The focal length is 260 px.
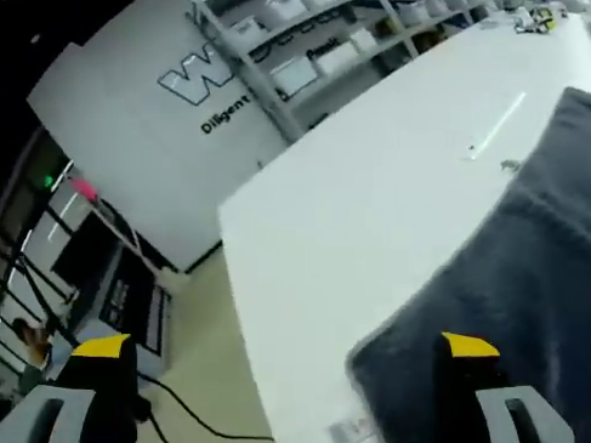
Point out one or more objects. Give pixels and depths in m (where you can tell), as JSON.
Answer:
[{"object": "white wall panel", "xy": [149, 100], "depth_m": 1.898}, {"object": "shelf rack", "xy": [307, 22]}]

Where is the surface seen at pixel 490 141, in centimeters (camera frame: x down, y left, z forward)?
(-13.7, -33.7, 33.4)

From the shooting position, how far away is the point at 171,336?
5.950ft

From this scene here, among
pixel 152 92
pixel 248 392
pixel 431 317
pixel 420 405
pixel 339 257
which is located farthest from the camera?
pixel 152 92

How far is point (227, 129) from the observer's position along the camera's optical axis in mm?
2261

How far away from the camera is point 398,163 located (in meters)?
0.448

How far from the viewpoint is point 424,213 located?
0.334 meters

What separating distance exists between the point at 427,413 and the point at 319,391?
0.401ft

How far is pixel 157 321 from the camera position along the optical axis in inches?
70.67

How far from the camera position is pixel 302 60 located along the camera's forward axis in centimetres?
192.9

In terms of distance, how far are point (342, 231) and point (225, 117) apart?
2.178 meters

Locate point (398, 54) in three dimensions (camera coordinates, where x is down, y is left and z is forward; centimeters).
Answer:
(-197.0, -124.4, 241.1)

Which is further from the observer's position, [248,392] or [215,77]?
[215,77]

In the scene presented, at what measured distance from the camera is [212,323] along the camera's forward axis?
66.05 inches

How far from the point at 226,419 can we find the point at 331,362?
4.094 ft

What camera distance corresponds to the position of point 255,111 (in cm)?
228.3

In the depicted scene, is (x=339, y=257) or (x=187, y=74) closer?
(x=339, y=257)

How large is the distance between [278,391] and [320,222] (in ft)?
0.953
